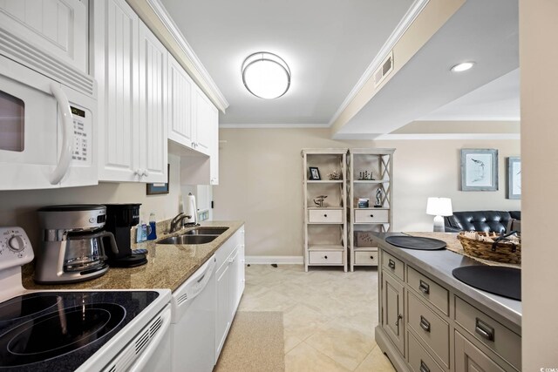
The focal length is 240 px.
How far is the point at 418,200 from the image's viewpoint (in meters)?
4.14

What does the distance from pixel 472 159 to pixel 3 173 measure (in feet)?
17.5

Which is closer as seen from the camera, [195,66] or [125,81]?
[125,81]

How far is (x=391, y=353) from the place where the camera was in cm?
175

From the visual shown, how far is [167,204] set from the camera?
251 centimetres

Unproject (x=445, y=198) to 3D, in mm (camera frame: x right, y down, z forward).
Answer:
(2775, 203, 3984)

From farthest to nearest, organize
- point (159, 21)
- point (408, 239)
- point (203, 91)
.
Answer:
point (203, 91)
point (408, 239)
point (159, 21)

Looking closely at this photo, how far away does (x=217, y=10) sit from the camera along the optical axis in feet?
5.10

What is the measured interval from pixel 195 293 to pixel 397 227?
12.6 feet

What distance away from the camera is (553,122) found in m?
0.61

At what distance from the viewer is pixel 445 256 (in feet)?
4.74

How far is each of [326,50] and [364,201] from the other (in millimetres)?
2475

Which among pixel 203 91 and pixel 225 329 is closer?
pixel 225 329

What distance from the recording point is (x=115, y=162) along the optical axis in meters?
1.20

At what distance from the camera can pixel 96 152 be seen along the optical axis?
966mm

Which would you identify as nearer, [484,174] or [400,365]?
[400,365]

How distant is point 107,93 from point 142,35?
0.55 m

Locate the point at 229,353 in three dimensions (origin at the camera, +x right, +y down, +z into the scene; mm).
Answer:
(-394, 1338, 1916)

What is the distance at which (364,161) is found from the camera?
4121mm

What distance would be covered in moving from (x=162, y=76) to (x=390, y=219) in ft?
11.5

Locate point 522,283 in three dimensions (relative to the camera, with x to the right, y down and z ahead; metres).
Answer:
(0.70, 0.28, 0.69)

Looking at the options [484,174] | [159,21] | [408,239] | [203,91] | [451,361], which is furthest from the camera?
[484,174]

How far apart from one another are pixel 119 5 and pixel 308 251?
345cm
